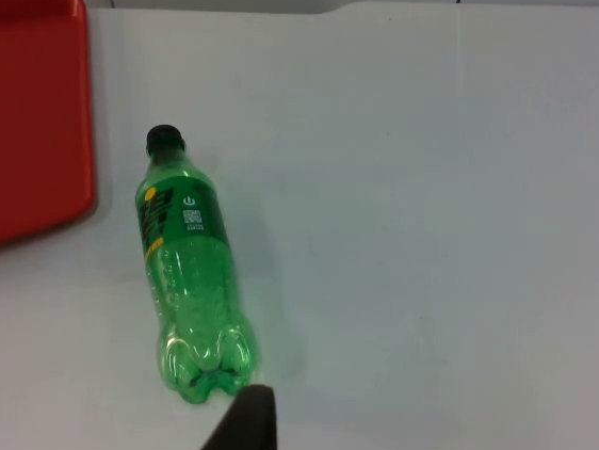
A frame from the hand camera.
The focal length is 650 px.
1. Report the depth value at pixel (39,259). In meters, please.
0.508 meters
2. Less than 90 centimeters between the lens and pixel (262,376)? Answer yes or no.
yes
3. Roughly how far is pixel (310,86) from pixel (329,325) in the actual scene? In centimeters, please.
27.6 centimeters
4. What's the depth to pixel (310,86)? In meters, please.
0.642 meters
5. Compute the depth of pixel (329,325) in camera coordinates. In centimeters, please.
46.0 centimeters
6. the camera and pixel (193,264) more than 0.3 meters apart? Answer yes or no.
yes
